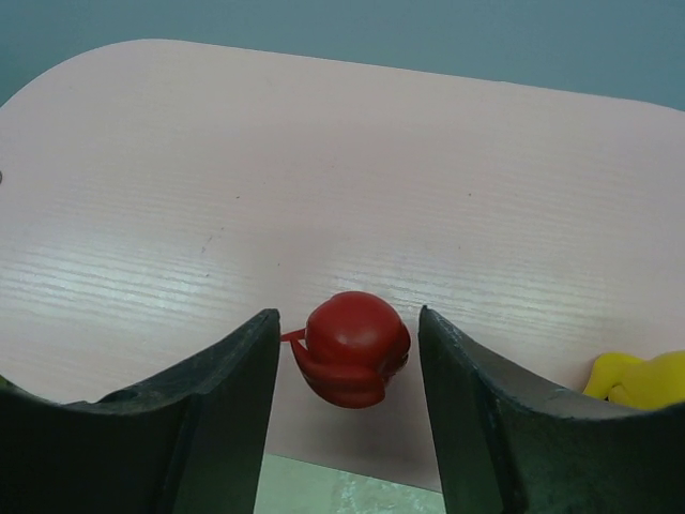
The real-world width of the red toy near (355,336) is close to 1.4 inches.
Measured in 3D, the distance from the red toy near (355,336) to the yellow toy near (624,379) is 3.6 inches.
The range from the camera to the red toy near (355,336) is 5.1 inches.
